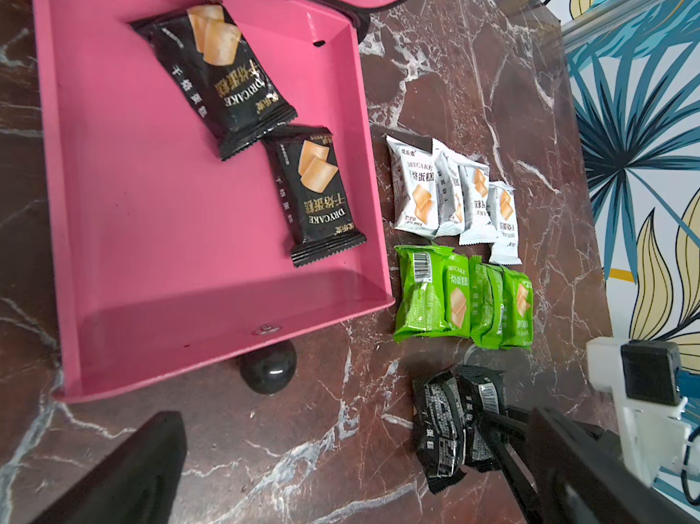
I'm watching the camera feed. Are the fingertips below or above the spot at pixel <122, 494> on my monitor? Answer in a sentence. In the shot, the fingertips are above the spot at pixel <122, 494>.
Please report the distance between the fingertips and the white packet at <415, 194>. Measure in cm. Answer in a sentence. The gap from the gripper tips to the white packet at <415, 194> is around 23 centimeters.
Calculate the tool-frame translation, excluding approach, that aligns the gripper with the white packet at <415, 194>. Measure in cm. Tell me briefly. The gripper should go 5 centimeters right and 3 centimeters down.
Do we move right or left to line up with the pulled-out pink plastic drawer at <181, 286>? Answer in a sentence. In this image, the pulled-out pink plastic drawer sits on the gripper's left.
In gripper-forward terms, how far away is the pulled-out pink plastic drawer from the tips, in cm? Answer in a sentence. Ignoring sideways offset, the pulled-out pink plastic drawer is ahead of the fingertips along the tool axis by 9 centimeters.
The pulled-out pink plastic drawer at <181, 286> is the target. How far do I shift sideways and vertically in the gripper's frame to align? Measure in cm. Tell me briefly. You'd move 9 centimeters left and 3 centimeters down.
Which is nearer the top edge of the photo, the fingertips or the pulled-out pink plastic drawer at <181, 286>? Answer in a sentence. The pulled-out pink plastic drawer at <181, 286> is closer to the top edge than the fingertips.
